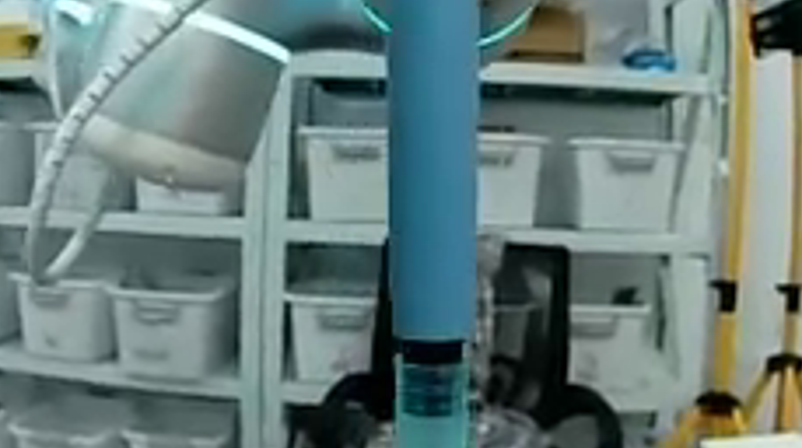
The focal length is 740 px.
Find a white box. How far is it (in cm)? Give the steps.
Pixel: (625, 176)
Edge pixels: (618, 228), (623, 140)
Size in pixels = √((623 − 618)² + (228 − 140)²) = 88 px
True size ≈ 22.3 cm
Distance from the camera = focal length × true size ÷ size in pixels = 740 × 22.3 ÷ 88 = 187.5 cm
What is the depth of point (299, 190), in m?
1.921
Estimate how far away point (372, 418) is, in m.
1.580
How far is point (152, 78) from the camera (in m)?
0.319
